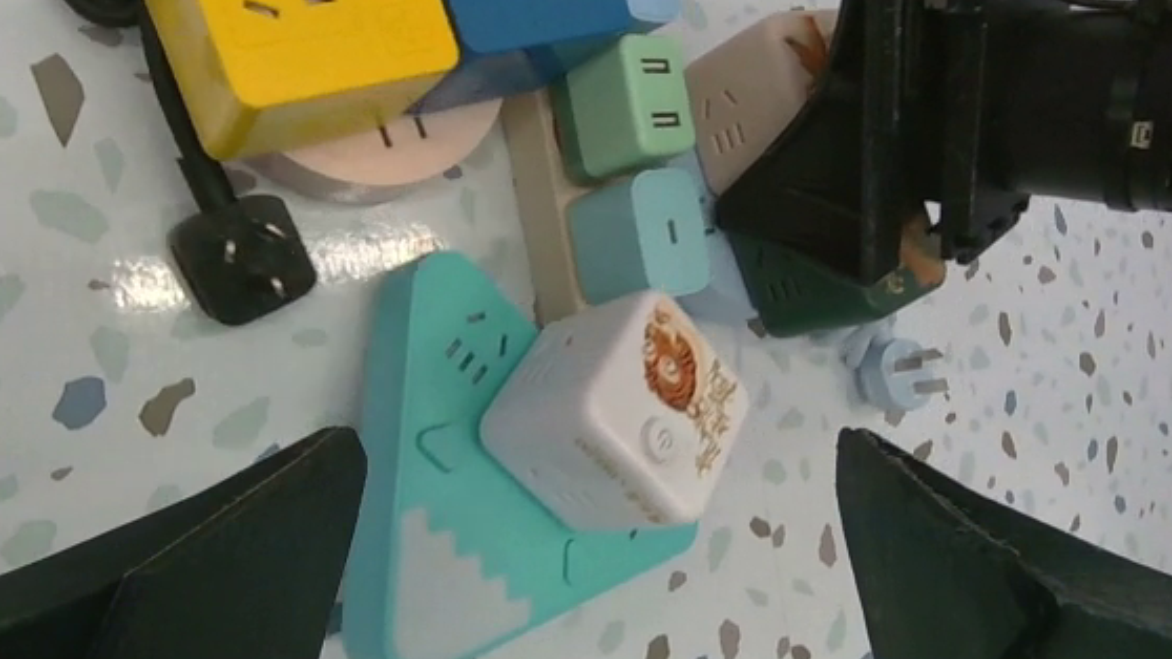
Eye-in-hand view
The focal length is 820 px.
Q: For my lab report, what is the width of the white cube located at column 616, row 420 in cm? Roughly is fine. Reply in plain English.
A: A gripper closing on the white cube located at column 616, row 420 needs an opening of about 7 centimetres.
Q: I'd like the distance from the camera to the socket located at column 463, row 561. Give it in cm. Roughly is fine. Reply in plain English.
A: The estimated depth of the socket located at column 463, row 561 from the camera is 25 centimetres.
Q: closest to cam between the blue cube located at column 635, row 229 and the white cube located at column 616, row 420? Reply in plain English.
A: In this photo, of the blue cube located at column 635, row 229 and the white cube located at column 616, row 420, the one closer to the camera is the white cube.
